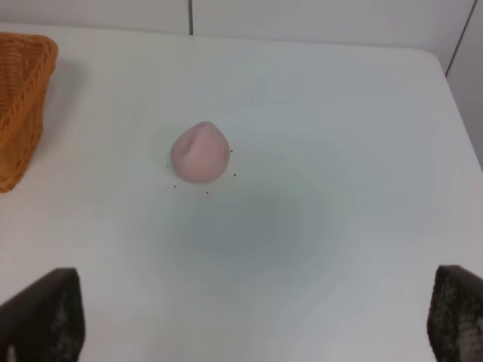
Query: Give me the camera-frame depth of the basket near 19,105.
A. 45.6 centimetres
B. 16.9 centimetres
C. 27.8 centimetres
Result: A
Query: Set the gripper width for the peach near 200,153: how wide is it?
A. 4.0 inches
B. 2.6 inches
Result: B
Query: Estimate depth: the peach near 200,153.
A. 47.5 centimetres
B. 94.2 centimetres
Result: A
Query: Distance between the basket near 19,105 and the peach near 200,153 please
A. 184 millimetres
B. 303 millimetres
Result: A
